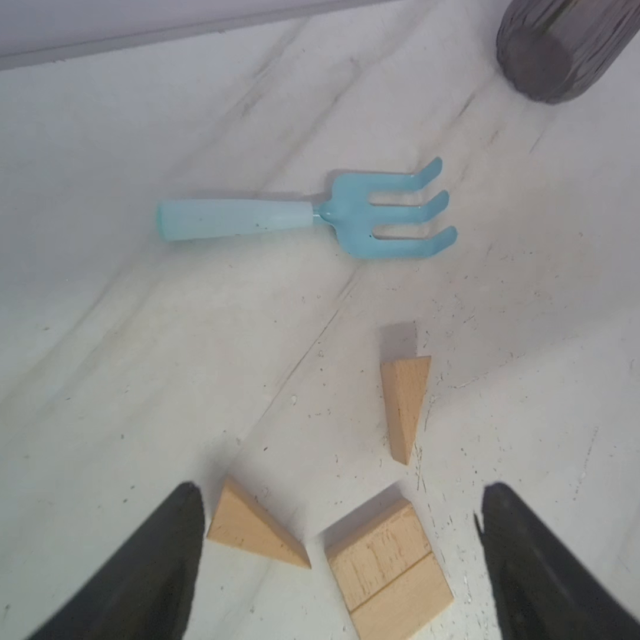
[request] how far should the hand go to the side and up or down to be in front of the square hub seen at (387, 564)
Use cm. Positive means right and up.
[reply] (2.4, -16.1)
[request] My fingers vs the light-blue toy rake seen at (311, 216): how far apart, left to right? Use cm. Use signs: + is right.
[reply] -2.6
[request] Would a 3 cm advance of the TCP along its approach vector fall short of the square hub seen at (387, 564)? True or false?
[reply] True.
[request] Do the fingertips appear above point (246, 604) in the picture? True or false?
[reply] True.
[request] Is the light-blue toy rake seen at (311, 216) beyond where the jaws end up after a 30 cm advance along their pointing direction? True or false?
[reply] False.
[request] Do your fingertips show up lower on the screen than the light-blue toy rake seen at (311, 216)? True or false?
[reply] True.
